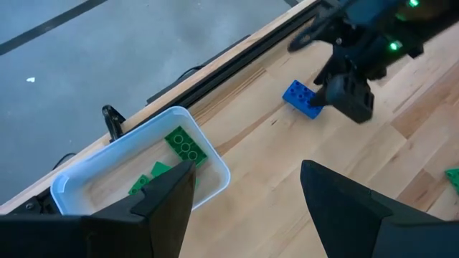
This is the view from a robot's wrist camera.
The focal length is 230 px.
Question: sideways offset the blue block vs gripper
A: right by 10 centimeters B: left by 10 centimeters
Answer: A: right by 10 centimeters

Question: How much more must the gripper move forward for its fingers to be level with the blue block?
A: 18 centimeters B: 28 centimeters
Answer: B: 28 centimeters

